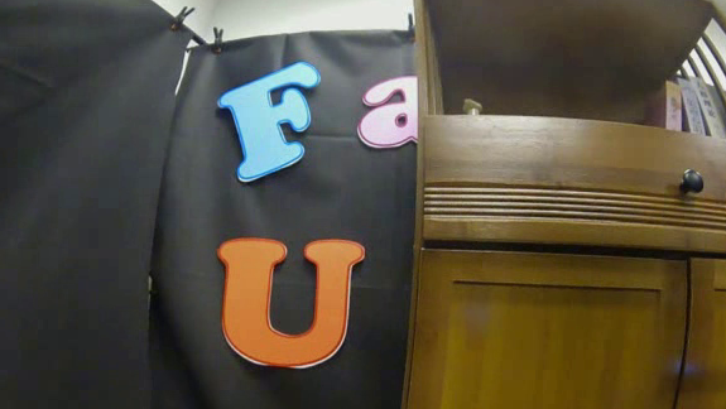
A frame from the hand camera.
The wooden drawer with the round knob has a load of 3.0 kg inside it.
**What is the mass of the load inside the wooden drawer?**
The load inside the wooden drawer has a mass of 3.0 kg.

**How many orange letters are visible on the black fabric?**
One orange letter

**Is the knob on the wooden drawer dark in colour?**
Yes, the knob on the wooden drawer is dark in colour.

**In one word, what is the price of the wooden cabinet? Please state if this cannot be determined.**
Unknown

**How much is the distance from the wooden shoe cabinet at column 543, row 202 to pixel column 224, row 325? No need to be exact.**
It's about 641 millimeters.

